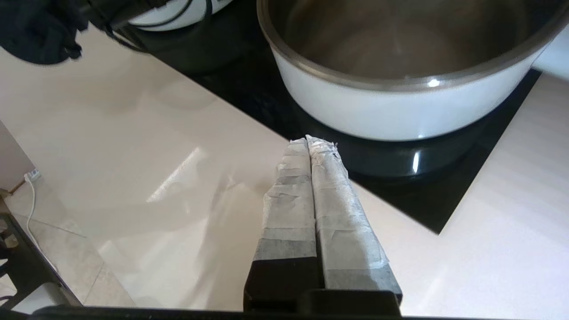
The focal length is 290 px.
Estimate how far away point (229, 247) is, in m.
0.343
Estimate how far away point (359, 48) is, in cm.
41.3
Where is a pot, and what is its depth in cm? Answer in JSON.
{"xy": [400, 68], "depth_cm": 38.8}
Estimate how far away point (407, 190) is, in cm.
32.3
